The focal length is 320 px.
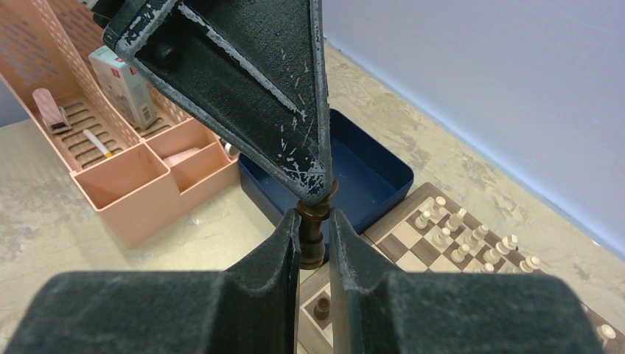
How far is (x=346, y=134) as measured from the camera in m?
0.517

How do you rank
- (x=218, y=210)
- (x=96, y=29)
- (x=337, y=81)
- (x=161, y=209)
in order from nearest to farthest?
(x=161, y=209) < (x=218, y=210) < (x=96, y=29) < (x=337, y=81)

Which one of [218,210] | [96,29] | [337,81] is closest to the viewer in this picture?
[218,210]

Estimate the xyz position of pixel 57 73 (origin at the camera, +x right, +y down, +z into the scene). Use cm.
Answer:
(-41.0, -17.1, 49.6)

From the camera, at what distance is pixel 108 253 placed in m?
0.389

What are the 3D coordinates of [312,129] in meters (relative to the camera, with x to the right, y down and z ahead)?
(-0.002, -0.018, 0.110)

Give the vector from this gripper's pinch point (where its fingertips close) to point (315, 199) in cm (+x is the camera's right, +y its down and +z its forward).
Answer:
(0.1, -0.9, -2.8)

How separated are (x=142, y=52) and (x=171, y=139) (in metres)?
0.352

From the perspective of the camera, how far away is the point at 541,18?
430 millimetres

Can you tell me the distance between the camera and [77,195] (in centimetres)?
43.5

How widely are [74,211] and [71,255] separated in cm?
6.6

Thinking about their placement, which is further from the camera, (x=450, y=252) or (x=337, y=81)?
(x=337, y=81)

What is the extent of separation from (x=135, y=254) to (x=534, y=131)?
60.2 centimetres

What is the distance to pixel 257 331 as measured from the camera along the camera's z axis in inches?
2.13

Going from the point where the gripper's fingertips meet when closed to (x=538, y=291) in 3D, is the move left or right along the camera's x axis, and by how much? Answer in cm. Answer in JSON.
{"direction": "right", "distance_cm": 2.4}

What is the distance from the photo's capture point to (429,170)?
0.527 m

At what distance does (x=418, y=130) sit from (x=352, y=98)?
140 mm

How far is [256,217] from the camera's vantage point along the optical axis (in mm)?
441

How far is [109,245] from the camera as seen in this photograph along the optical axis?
39.6 centimetres

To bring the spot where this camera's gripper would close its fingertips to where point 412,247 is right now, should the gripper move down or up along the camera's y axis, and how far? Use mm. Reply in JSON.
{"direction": "down", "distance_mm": 67}

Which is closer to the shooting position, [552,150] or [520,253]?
[520,253]

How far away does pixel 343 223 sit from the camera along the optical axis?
121 mm

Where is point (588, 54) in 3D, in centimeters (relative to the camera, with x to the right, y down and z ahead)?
(34.9, -16.5, 40.9)

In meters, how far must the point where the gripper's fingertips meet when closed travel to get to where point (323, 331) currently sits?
0.233

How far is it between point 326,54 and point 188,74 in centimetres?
66.2

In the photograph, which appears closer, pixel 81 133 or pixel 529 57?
pixel 529 57

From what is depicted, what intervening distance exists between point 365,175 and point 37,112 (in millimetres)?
526
